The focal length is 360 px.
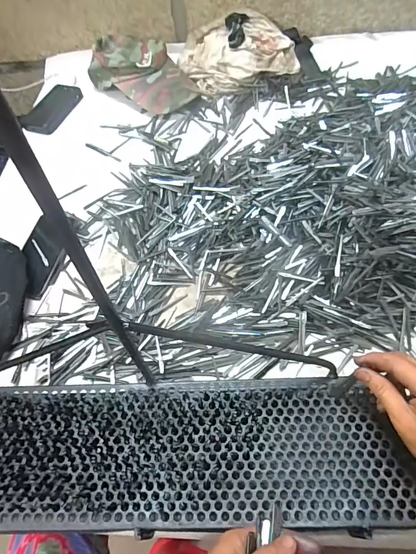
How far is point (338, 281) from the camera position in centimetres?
51.8

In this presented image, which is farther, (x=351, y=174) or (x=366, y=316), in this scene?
(x=351, y=174)

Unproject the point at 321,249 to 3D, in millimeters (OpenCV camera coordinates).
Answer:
(175, -42, 551)

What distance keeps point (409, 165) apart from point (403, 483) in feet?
1.43

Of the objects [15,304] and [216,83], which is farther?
[216,83]

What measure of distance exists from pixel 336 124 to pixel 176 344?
1.570 ft

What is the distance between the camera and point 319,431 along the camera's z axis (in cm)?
39.4

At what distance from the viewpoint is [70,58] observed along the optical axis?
1032 mm

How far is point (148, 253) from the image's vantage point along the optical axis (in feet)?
2.03

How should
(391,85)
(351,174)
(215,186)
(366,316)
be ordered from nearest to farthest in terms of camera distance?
(366,316), (351,174), (215,186), (391,85)

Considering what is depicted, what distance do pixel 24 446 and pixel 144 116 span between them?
2.409 ft

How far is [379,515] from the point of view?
13.64 inches

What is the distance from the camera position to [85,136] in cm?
82.7

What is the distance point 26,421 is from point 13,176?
0.57m

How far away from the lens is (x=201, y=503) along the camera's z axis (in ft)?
1.19

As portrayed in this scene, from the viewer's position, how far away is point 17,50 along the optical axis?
1069mm

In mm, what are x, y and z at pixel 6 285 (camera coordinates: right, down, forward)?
(-322, 13, 574)

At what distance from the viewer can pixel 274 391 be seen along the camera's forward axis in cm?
41.7

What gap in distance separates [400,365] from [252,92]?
0.72 meters

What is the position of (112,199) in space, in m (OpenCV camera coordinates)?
(-0.188, -0.153, 0.705)

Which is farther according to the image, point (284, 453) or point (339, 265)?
point (339, 265)

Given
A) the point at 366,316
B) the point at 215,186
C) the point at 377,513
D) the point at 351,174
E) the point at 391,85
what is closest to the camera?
the point at 377,513

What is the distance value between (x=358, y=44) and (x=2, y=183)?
937mm
